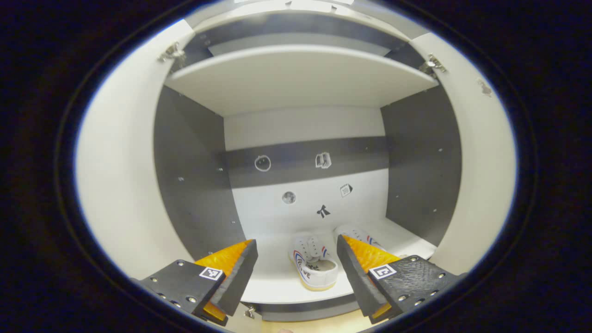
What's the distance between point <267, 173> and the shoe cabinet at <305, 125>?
The actual distance between point <267, 173> and the shoe cabinet at <305, 125> is close to 146 millimeters.
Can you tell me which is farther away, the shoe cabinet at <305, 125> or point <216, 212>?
From the camera's viewpoint, the farther of the shoe cabinet at <305, 125> and point <216, 212> is the shoe cabinet at <305, 125>.
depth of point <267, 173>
In this image, the depth of point <267, 173> is roughly 318 millimeters.
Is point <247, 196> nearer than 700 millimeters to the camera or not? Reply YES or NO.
YES
